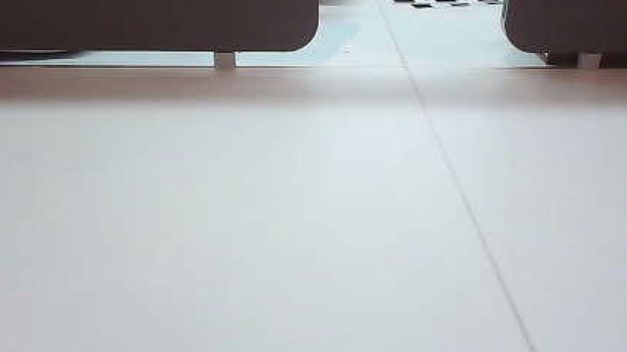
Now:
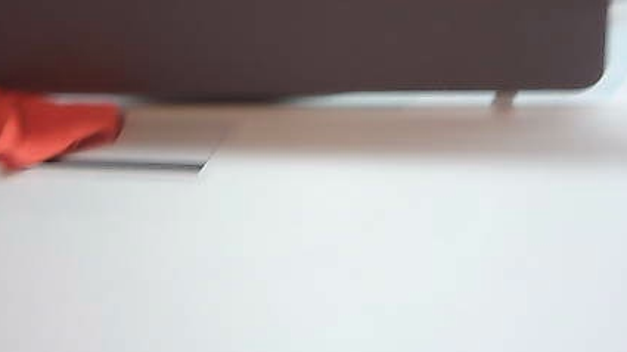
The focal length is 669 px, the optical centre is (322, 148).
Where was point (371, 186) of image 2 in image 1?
[72, 122]
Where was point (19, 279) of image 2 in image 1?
out of view
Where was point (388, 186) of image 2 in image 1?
[93, 122]
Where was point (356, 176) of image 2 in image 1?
[56, 115]
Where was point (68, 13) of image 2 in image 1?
out of view
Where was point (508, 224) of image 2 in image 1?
[221, 146]
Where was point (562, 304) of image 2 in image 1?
[271, 199]
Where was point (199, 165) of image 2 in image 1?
out of view
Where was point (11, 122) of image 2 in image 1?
out of view
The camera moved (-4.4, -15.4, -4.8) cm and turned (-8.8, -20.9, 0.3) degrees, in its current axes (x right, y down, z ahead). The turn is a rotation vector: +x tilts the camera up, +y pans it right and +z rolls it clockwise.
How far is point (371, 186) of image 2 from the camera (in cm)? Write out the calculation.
In image 1: (72, 122)
Lens distortion: small
Corrected for the turn = (72, 122) rotated by (8.8, 20.9, -0.3) degrees = (325, 22)
Disparity in y = 22 - 186 = -164 px
Pixels from centre = 22 - 148 = -126 px
Depth = (focal length × move down - pixels from centre × move ahead) / disparity = (669 × (-15.4) - (-126) × (-4.8)) / (-164) = (-10302.6 - 604.8) / (-164) = -10907.4 / (-164) = 66.5 cm
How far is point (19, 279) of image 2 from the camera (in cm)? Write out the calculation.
In image 1: out of view, so can't triangulate
Estimated depth ≈ 63.9 cm
